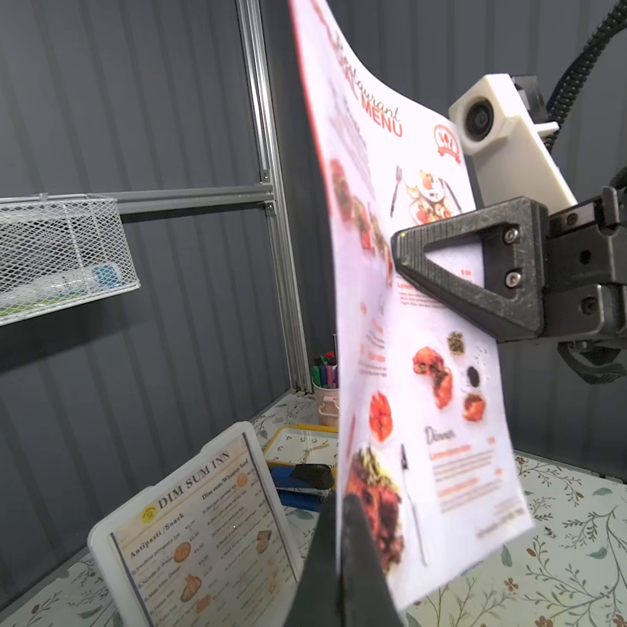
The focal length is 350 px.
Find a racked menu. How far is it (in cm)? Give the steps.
Position in the image: (198, 545)
Edge pixels: (123, 574), (278, 518)
Size in the image = sqrt((278 - 123)^2 + (574 - 518)^2) = 165 px
Actual size: about 15.7 cm
Distance = focal length * actual size / size in the image = 350 * 15.7 / 165 = 33.3 cm
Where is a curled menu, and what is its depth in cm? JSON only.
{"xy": [425, 438], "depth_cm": 15.6}
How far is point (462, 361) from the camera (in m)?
0.173
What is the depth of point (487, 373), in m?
0.181
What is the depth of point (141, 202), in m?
0.550
